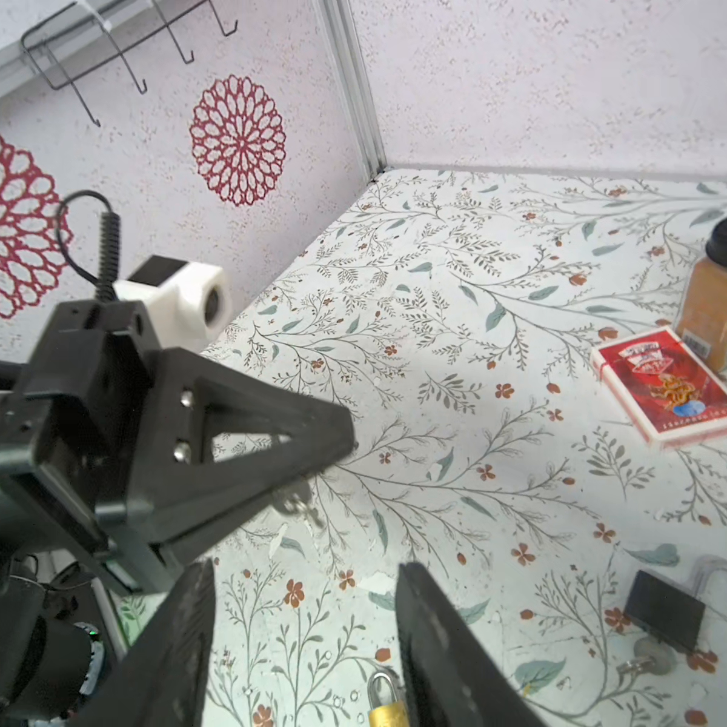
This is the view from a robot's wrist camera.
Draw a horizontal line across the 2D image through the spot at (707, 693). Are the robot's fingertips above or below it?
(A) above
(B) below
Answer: (A)
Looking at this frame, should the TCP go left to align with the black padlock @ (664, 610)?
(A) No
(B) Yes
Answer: (A)
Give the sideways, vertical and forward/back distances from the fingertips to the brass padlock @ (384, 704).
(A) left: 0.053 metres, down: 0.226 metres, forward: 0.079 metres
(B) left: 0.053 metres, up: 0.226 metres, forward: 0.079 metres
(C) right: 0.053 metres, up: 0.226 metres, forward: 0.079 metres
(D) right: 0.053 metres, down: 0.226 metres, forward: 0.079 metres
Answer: (D)
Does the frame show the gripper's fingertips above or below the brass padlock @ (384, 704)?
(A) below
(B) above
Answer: (B)
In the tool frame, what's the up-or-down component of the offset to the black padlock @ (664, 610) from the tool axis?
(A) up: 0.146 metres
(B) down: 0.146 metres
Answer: (B)
